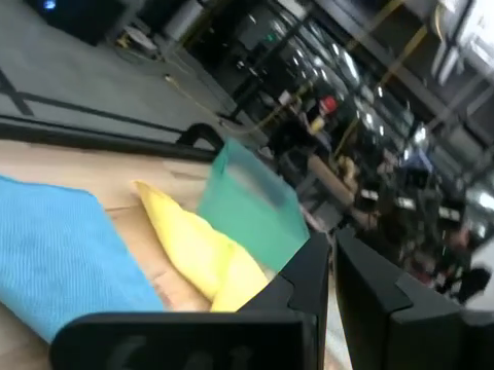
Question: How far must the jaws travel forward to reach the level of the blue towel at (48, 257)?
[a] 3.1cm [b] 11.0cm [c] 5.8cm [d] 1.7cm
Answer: b

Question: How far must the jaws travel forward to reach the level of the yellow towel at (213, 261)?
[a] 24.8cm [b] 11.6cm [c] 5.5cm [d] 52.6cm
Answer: a

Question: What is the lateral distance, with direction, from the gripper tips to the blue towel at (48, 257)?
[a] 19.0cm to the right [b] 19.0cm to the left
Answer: b

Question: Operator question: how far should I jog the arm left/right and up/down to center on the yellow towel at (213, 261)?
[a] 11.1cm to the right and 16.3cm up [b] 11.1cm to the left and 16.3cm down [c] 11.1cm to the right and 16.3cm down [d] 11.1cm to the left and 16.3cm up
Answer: b

